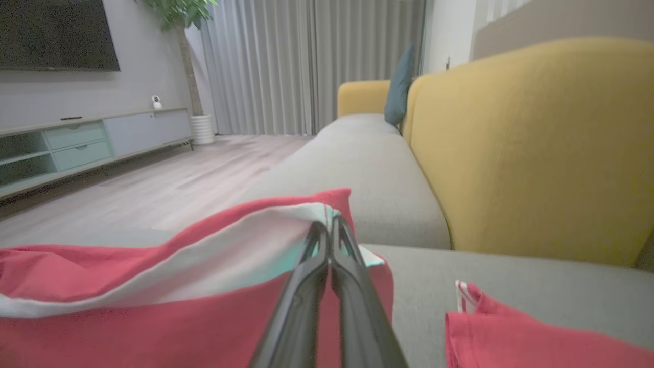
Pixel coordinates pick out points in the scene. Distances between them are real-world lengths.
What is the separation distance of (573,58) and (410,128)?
1174mm

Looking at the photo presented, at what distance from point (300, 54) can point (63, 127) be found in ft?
8.853

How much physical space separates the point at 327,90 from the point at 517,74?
11.234 ft

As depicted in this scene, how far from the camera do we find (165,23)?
2.745 meters

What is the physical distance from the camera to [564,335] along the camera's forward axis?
7.56 inches

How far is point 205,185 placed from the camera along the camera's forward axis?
6.004 feet

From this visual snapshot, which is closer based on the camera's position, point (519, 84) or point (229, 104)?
point (519, 84)

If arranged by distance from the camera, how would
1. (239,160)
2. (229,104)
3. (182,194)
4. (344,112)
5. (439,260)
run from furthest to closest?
(229,104) → (344,112) → (239,160) → (182,194) → (439,260)

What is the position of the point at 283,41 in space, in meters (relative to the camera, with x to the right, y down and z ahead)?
(-0.592, -2.195, 3.360)

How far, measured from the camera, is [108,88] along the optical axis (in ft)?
7.497

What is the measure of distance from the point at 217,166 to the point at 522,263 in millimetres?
2376

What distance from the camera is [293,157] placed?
3.348ft

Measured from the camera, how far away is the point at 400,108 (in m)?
1.624

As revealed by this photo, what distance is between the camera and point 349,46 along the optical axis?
10.694 feet

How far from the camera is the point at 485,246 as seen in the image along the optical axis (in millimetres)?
484

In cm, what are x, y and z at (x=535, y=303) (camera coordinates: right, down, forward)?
(23.4, 11.1, 27.4)

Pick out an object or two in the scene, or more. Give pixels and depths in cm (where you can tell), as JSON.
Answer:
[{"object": "low cabinet", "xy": [77, 142], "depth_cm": 180.6}, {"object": "dark television", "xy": [55, 33], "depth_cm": 176.9}, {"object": "wooden floor", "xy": [168, 184], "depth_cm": 188.6}, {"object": "plant", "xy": [179, 9]}]

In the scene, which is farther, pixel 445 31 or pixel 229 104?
pixel 229 104
